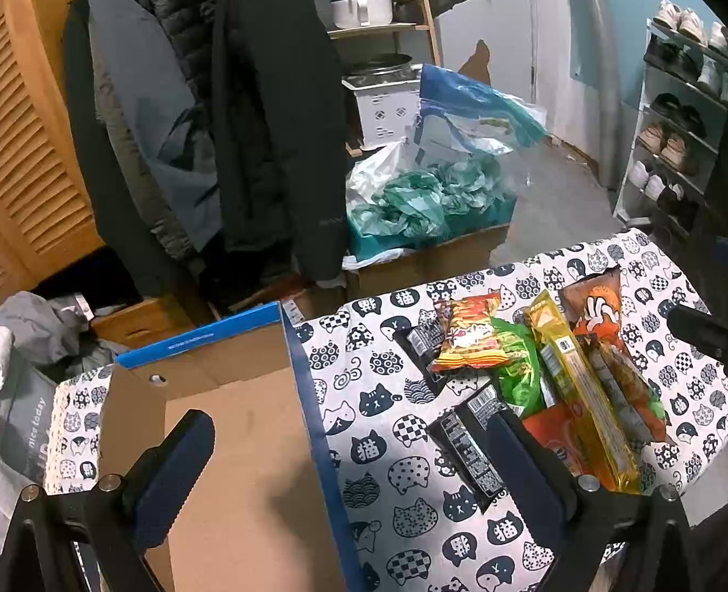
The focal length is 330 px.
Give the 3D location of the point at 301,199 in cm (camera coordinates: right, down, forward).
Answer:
(-9.5, -14.9, 48.9)

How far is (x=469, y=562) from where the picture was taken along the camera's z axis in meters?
0.217

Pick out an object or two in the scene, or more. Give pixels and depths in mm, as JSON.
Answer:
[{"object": "blue-sided brown cardboard box", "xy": [248, 449], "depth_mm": 334}, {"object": "cat-patterned cloth worktop", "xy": [405, 498], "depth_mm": 270}]

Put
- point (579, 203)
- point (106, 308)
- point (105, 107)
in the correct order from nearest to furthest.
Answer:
point (105, 107) < point (106, 308) < point (579, 203)

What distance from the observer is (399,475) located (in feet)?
0.939

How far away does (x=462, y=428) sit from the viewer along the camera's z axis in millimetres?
288

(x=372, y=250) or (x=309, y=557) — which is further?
(x=372, y=250)

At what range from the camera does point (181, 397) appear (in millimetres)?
385

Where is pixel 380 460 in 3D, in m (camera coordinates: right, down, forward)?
(0.018, 0.163, 0.301)

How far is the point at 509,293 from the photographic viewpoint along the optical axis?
43.2 cm

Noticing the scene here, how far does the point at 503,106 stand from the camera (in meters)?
0.428

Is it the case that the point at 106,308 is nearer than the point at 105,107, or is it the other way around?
the point at 105,107

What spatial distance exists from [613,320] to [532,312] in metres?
0.108

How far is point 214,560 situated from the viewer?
242mm

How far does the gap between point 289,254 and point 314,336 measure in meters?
0.456

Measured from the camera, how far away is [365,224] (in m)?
0.567

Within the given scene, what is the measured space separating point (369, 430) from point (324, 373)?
0.099m

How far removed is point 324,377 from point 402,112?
2.107ft
